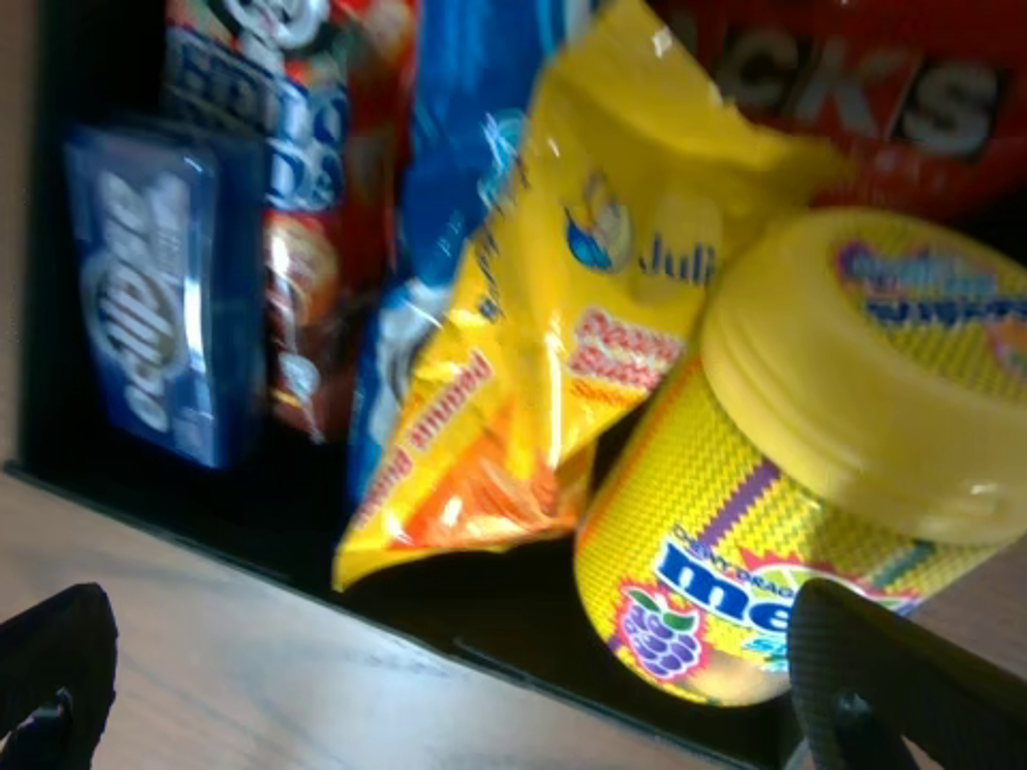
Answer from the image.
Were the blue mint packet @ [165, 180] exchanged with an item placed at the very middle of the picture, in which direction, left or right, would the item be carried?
left
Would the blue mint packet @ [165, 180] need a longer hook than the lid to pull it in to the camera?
yes
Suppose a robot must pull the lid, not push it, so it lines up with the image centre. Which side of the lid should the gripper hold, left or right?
left
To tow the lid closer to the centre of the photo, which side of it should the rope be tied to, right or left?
left
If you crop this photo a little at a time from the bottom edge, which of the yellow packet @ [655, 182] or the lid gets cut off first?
the lid
